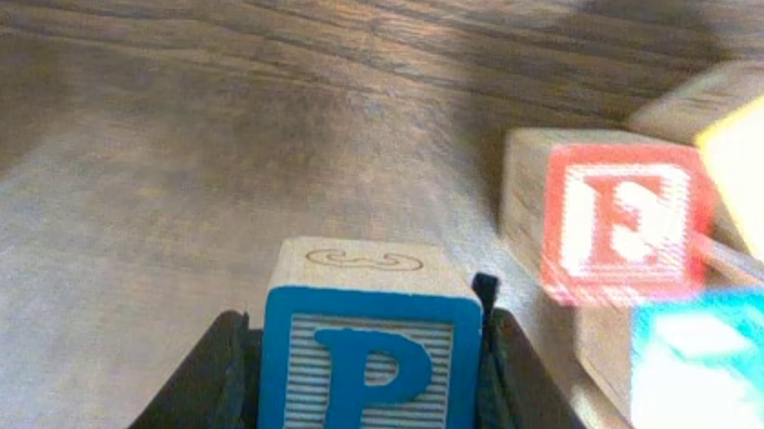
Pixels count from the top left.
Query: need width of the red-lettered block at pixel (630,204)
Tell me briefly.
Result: It measures about 3.4 centimeters.
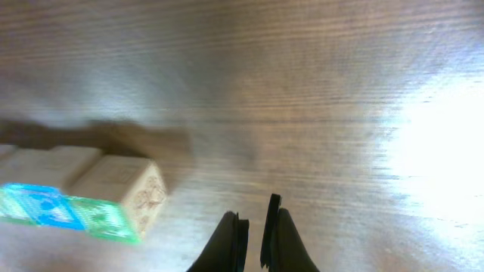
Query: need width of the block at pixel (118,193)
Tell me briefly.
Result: It measures about 4.3 centimeters.
